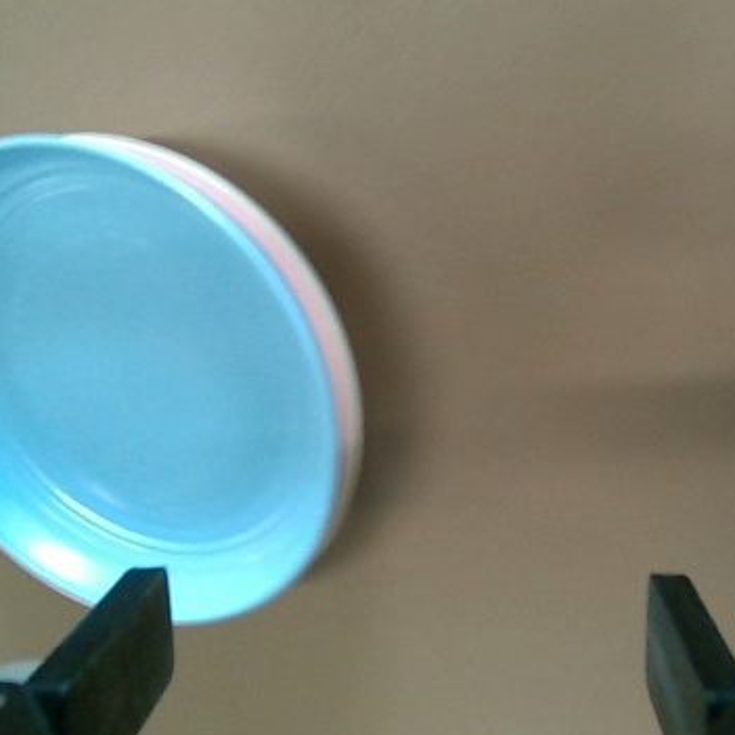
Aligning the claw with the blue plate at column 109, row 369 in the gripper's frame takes 132 mm left and 13 mm up.
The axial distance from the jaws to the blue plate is 162 mm.
